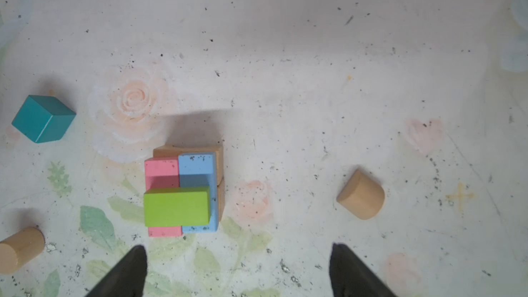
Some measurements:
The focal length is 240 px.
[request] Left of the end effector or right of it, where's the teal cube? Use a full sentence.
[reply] To center on the teal cube, the arm must translate left.
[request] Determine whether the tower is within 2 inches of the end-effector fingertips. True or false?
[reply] False.
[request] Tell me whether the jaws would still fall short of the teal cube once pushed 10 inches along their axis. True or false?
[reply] False.
